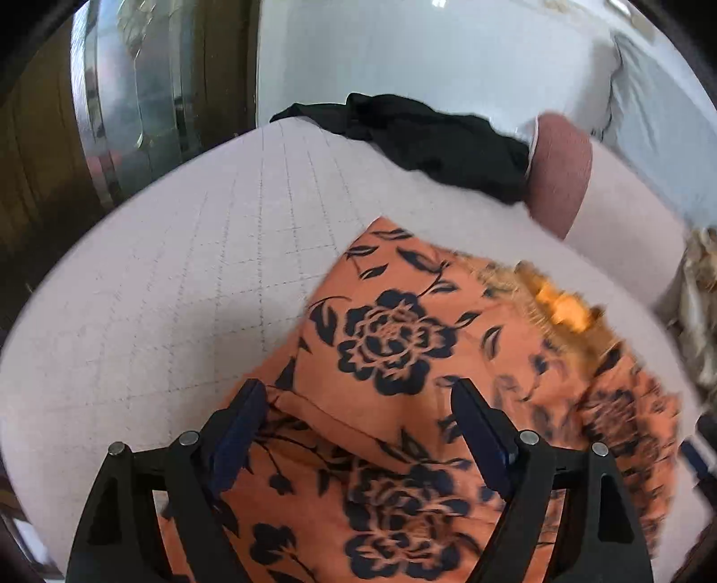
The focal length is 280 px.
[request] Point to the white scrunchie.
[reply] This photo doesn't show any white scrunchie.
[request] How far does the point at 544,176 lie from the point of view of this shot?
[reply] From where the picture was taken, the point at 544,176 is about 0.336 meters away.
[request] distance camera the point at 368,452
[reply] The range from the camera to the point at 368,452 is 0.113 meters.
